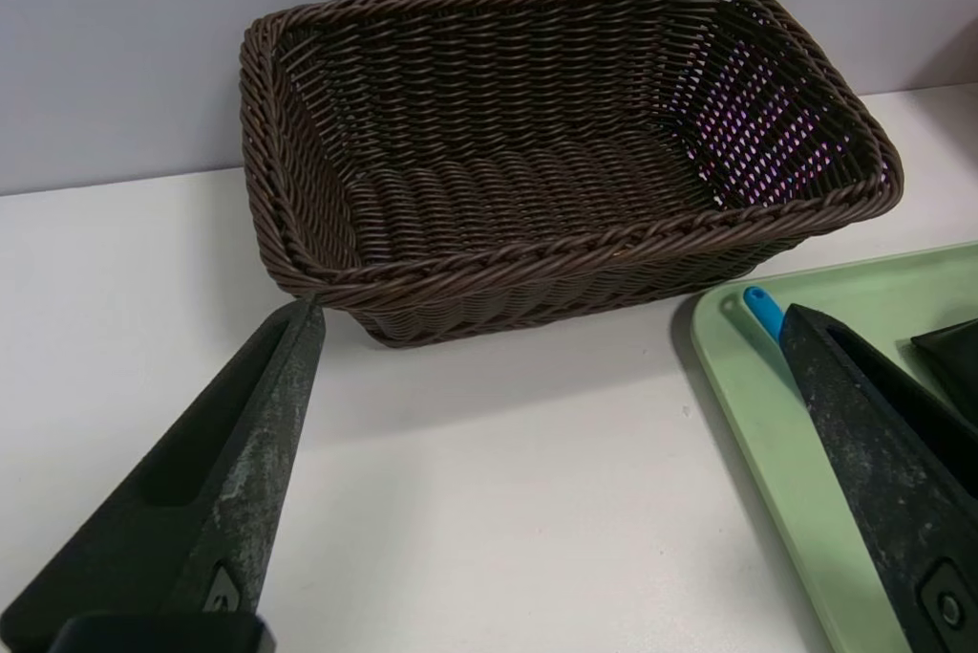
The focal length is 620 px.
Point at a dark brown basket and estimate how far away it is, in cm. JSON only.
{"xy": [540, 156], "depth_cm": 41.1}
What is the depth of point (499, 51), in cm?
36.7
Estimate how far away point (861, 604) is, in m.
0.271
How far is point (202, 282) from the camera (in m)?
0.361
